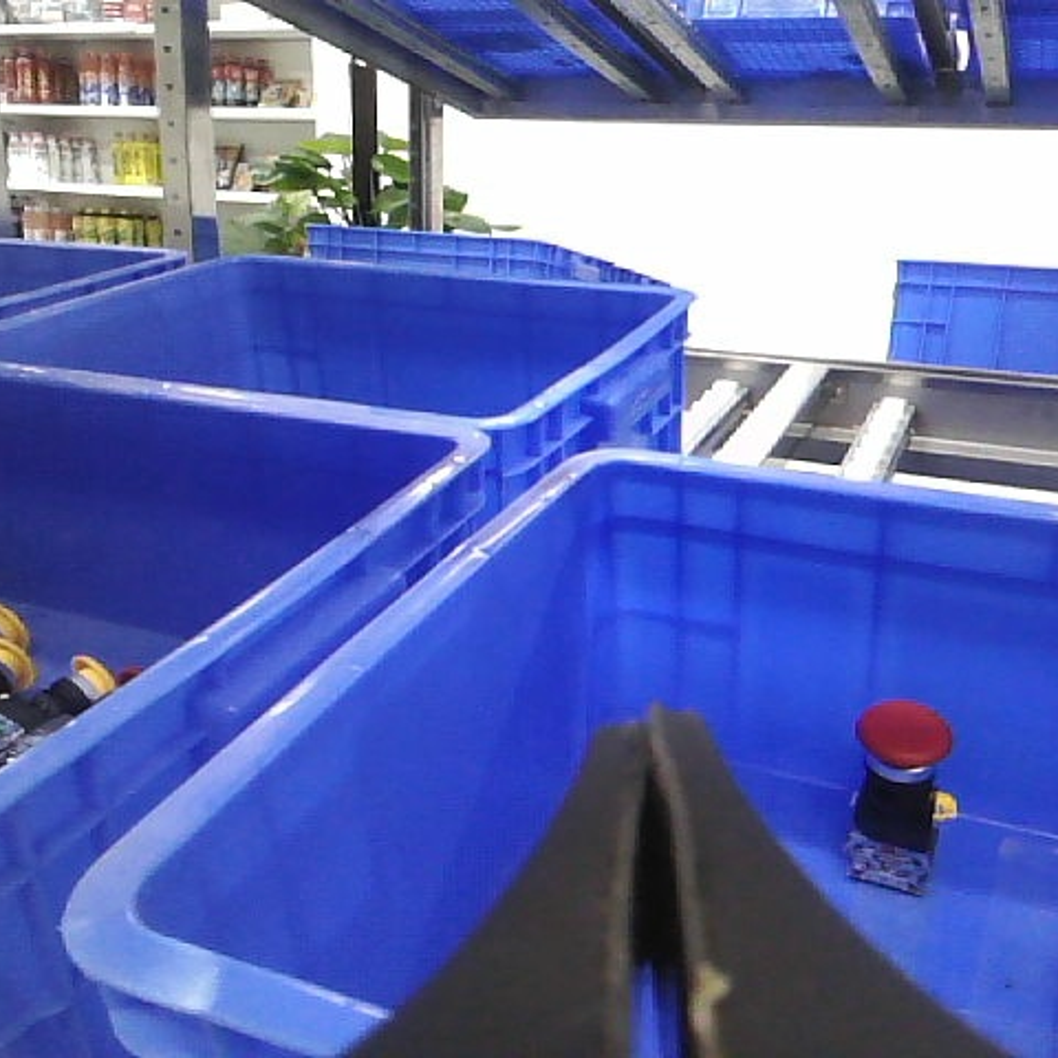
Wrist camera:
Is the red button @ x=907, y=732 lost if only the right half of the frame is kept? Answer: No.
To keep a napkin apart from the red button @ x=907, y=732, which side of the photo, left or right, should it be placed on? Answer: Left.
